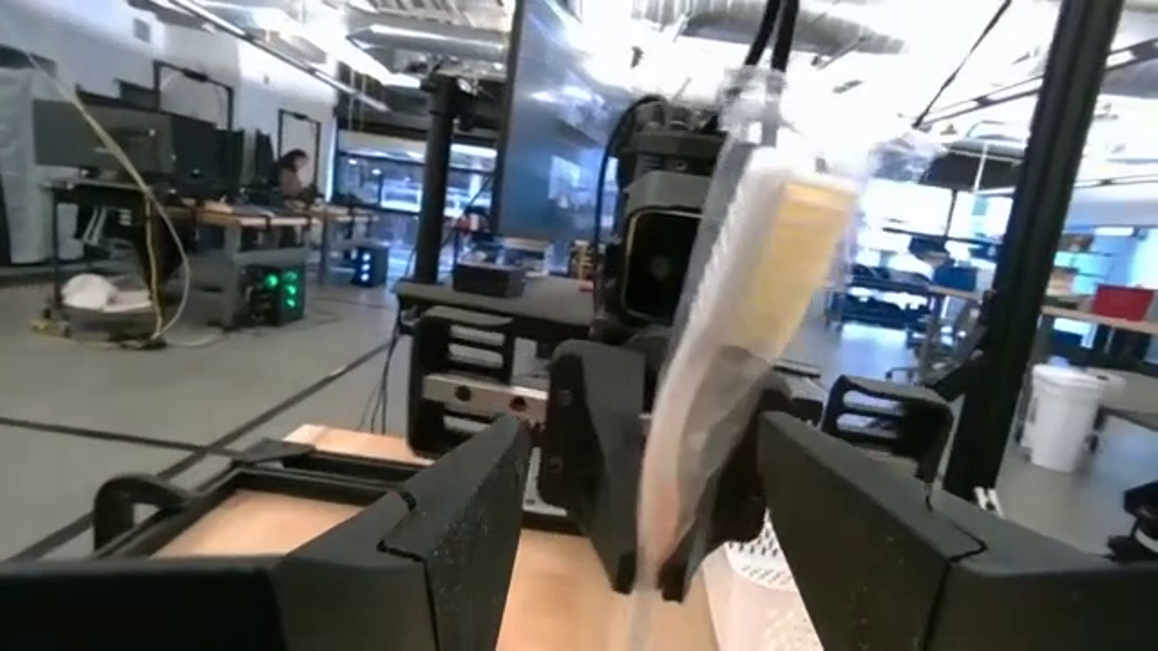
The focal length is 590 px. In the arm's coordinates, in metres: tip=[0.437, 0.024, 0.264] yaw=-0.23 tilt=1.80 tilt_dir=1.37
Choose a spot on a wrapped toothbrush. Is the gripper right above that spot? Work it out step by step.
Wrapped toothbrush: pixel (733, 326)
Where the gripper would land: (638, 433)
Error right in the image: about 0.011 m
Error up in the image: about -0.012 m (measured parallel to the ground, though from here the point appears above the landing spot)
Image right, in the arm's axes = (cos(yaw), sin(yaw)) = (cos(-0.23), sin(-0.23)) = (0.974, -0.228)
Image up, in the arm's axes = (-sin(yaw), cos(yaw)) = (0.228, 0.974)
Move = error right * image right + error up * image up = 0.011 * (0.974, -0.228) + (-0.012) * (0.228, 0.974) = (0.008, -0.014) m
New position = tip + move = (0.437, 0.024) + (0.008, -0.014) = (0.445, 0.010) m
Distance to move = sqrt(0.008^2 + (-0.014)^2) = 0.016 m
Lined up (within 0.02 m)? 0.016 < 0.02, so yes
